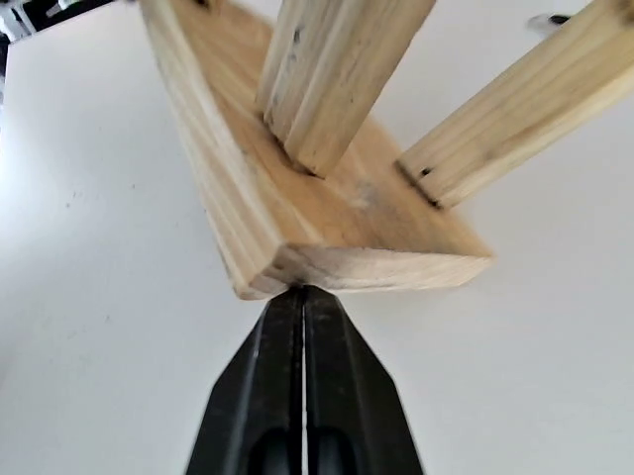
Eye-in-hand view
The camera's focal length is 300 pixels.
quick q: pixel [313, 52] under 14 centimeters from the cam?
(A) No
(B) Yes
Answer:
B
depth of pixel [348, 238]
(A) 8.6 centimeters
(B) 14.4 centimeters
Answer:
A
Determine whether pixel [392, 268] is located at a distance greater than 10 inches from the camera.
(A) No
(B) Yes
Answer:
A
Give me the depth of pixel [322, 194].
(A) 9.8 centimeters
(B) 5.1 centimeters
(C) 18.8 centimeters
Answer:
A
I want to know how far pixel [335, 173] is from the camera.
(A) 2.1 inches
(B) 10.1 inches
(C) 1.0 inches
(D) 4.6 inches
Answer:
D
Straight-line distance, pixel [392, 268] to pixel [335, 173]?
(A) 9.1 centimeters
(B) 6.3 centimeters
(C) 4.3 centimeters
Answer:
C
